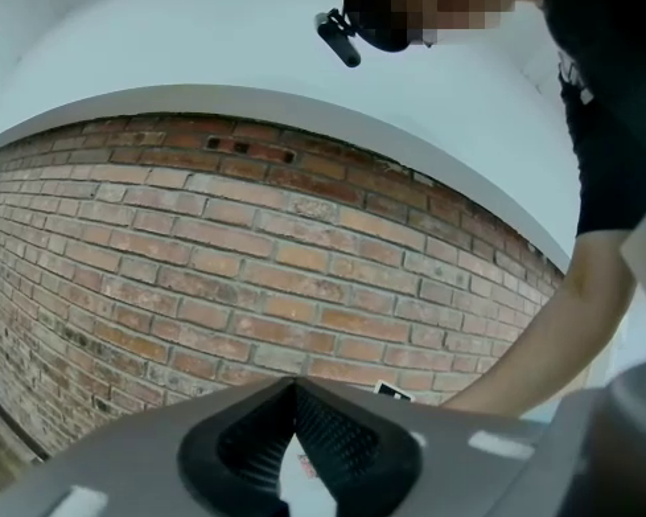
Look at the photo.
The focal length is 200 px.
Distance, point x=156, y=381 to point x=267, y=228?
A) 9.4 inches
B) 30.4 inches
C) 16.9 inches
C) 16.9 inches
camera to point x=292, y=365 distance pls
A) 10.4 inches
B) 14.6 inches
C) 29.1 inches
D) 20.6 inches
B) 14.6 inches
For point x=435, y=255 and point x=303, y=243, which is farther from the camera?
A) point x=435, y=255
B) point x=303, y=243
A) point x=435, y=255
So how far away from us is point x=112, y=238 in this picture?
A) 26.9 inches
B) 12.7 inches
B) 12.7 inches
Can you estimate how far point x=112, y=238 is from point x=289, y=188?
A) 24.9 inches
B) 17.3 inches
B) 17.3 inches
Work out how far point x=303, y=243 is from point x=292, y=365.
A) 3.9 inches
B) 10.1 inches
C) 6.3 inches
B) 10.1 inches
